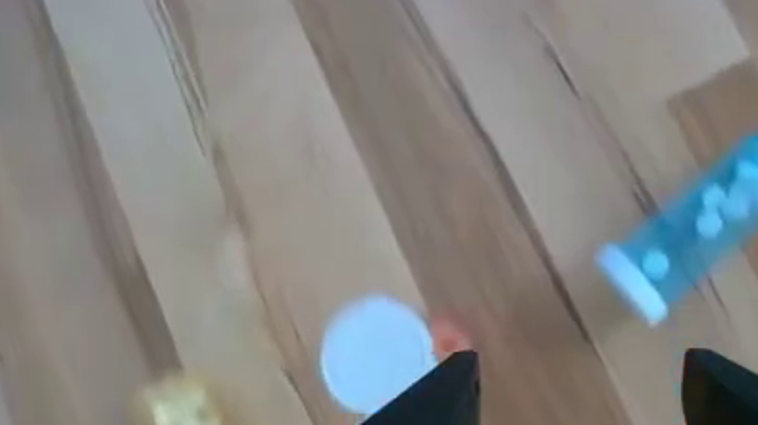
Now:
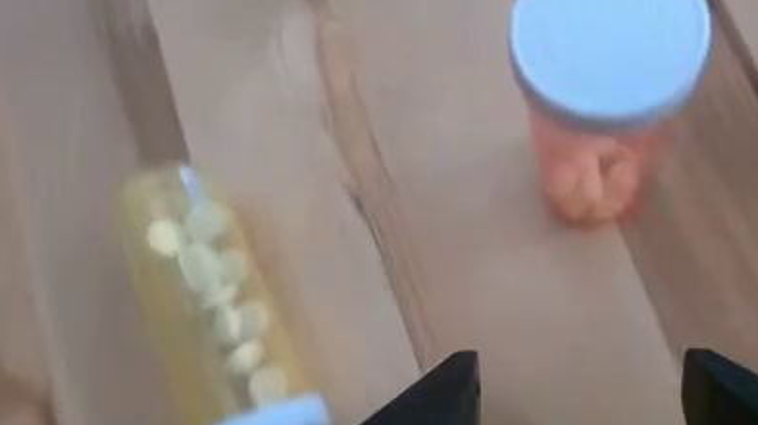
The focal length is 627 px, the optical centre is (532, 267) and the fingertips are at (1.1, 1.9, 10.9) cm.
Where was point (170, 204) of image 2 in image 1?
[168, 396]
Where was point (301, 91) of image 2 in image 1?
[242, 298]
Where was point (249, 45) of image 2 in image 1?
[205, 266]
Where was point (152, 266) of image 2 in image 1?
out of view
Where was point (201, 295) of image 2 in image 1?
out of view
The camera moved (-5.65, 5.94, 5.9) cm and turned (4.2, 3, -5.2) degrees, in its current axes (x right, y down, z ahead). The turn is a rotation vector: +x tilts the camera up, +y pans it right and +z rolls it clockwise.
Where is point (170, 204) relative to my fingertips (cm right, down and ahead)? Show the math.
Match in image 1: (168, 396)
Lens distortion: small
With the camera's turn undone = (168, 396) rotated by (-4.2, -3, 5.2) degrees = (103, 413)
Shift in y = 413 - 204 = 209 px
Pixels from centre = 413 - 267 = 146 px
Depth = (focal length * move down - pixels from centre * move ahead) / shift = (627 * 5.94 - 146 * 5.9) / 209 = (3724.38 - 861.4) / 209 = 2862.98 / 209 = 13.7 cm
Right of the camera = (x - centre x) * depth / focal length = (170 - 532) * 13.7 / 627 = -7.9 cm
Down from the camera = (y - centre y) * depth / focal length = (204 - 267) * 13.7 / 627 = -1.4 cm
Offset = (right, down, depth) - fingertips = (-7.9, -1.4, 13.7) - (1.1, 1.9, 10.9) = (-9.0, -3.3, 2.8) cm
Between the fingers? no
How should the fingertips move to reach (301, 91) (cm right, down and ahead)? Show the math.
Match in image 1: (242, 298)
Lens distortion: small
With the camera's turn undone = (242, 298) rotated by (-4.2, -3, 5.2) degrees = (196, 317)
Shift in y = 317 - 91 = 226 px
Pixels from centre = 317 - 267 = 50 px
Depth = (focal length * move down - pixels from centre * move ahead) / shift = (627 * 5.94 - 50 * 5.9) / 226 = (3724.38 - 295) / 226 = 3429.38 / 226 = 15.2 cm
Right of the camera = (x - centre x) * depth / focal length = (301 - 532) * 15.2 / 627 = -5.6 cm
Down from the camera = (y - centre y) * depth / focal length = (91 - 267) * 15.2 / 627 = -4.3 cm
Offset = (right, down, depth) - fingertips = (-5.6, -4.3, 15.2) - (1.1, 1.9, 10.9) = (-6.7, -6.2, 4.3) cm
Between the fingers? no
